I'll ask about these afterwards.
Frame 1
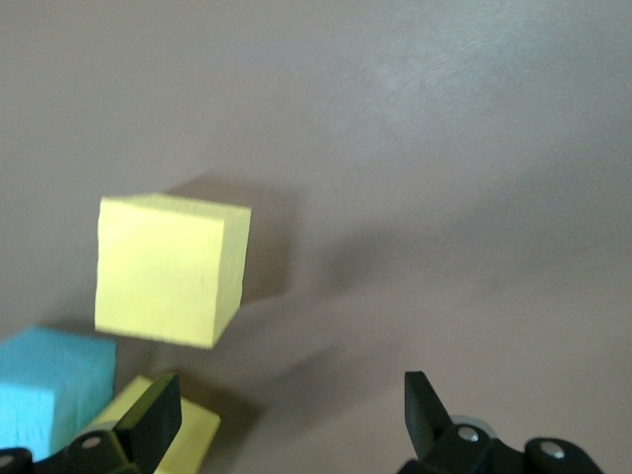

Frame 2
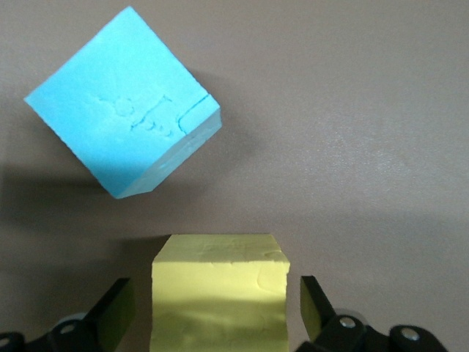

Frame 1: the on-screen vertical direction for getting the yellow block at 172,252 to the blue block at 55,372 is down
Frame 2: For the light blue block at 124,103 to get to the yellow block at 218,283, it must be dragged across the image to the right.
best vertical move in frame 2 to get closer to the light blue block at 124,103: up
